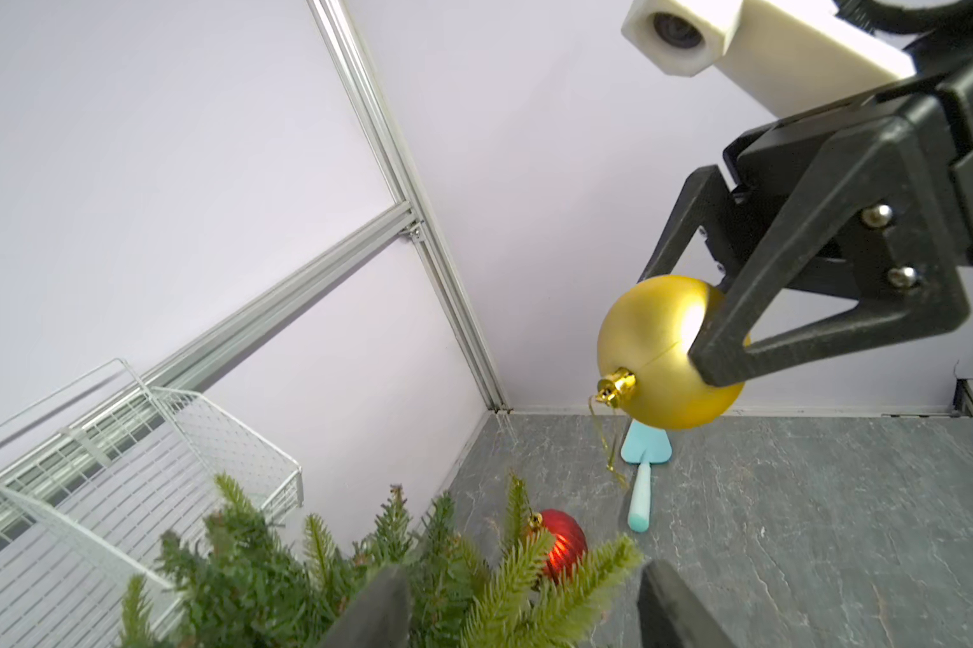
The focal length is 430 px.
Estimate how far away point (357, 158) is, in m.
0.648
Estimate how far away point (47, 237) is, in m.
0.358
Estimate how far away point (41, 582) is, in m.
0.344
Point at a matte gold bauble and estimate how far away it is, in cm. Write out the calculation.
Position in the image: (651, 383)
Opposite edges: (669, 428), (671, 275)
Apparent size = sqrt((671 - 669)**2 + (428 - 275)**2) = 153 px
True size ~ 4.6 cm
Distance = focal length * true size / apparent size = 430 * 4.6 / 153 = 12.9 cm
